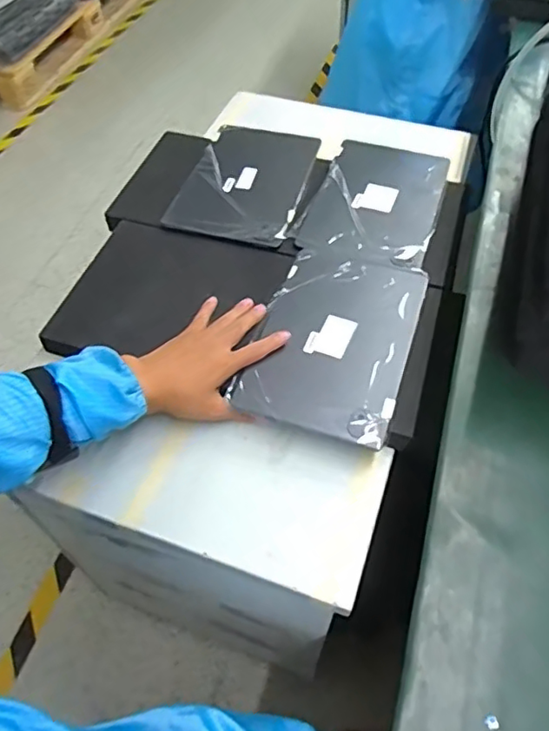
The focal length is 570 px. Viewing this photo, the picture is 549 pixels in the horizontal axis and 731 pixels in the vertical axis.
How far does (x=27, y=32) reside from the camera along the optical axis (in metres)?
1.866

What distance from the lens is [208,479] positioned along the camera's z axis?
0.592 meters

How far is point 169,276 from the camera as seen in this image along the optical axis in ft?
2.317

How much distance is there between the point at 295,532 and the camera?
0.566 metres

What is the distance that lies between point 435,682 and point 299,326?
1.268ft

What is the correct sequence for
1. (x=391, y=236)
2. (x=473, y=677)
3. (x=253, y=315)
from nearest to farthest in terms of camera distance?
(x=473, y=677) < (x=253, y=315) < (x=391, y=236)

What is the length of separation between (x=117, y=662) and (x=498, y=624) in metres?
0.816

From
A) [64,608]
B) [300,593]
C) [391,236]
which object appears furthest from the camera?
[64,608]

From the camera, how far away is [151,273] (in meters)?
0.714

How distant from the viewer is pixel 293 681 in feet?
3.284

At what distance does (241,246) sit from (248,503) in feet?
1.109

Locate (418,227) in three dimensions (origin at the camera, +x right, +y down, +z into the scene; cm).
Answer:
(19.0, -18.3, 75.1)

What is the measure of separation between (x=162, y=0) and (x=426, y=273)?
2.278m

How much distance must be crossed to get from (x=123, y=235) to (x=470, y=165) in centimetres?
53.6

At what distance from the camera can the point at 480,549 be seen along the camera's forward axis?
0.426 m

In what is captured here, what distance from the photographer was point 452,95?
1125mm

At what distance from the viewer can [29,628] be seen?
1.029 m

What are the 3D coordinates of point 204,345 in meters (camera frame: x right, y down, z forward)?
(-0.077, -0.021, 0.623)

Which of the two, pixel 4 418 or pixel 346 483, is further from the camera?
pixel 346 483

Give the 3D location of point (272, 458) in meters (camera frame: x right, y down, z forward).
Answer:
(-0.002, 0.099, 0.604)

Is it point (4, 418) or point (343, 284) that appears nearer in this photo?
point (4, 418)

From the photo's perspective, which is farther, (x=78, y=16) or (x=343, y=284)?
(x=78, y=16)

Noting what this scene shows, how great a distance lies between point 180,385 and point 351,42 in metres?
0.905
